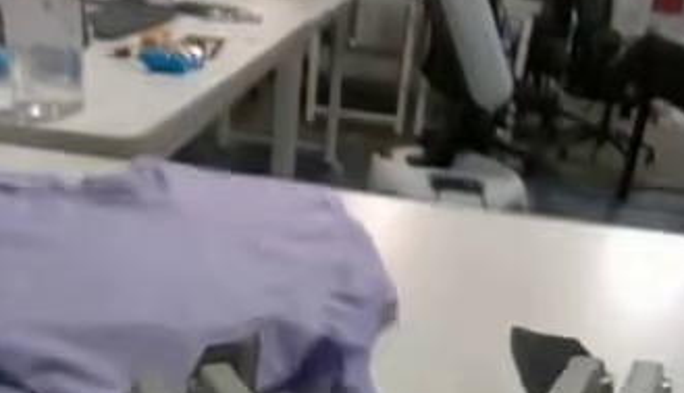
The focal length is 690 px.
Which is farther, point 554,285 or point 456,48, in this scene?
point 456,48

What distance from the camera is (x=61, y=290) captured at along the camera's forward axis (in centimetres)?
40.7

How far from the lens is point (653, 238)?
0.56 metres

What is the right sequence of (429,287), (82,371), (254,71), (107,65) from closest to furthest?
(82,371) < (429,287) < (107,65) < (254,71)

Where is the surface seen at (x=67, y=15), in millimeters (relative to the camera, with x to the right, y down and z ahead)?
(-264, -174, 706)

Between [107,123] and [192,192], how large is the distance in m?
0.21

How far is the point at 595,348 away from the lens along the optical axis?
392mm

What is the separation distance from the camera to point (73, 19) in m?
0.72

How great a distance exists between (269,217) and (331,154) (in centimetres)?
276.2

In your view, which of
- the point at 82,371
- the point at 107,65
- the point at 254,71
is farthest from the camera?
the point at 254,71

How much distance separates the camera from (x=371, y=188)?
2.39 m

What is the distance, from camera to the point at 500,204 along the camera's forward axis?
224.9 cm

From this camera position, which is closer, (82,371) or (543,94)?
(82,371)

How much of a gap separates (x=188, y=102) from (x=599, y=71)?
3.24 m

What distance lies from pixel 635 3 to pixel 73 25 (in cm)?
497.4

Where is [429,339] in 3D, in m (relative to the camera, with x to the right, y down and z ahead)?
(0.050, 0.082, 0.386)

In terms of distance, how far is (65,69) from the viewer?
0.72 m

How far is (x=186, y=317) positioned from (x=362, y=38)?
206.26 inches

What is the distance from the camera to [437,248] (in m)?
0.51

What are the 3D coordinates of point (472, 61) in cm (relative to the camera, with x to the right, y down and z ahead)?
(42.1, -42.9, 220.6)

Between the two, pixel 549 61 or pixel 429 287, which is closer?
pixel 429 287

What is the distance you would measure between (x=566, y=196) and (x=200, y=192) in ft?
9.11

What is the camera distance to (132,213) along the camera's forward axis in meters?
0.52
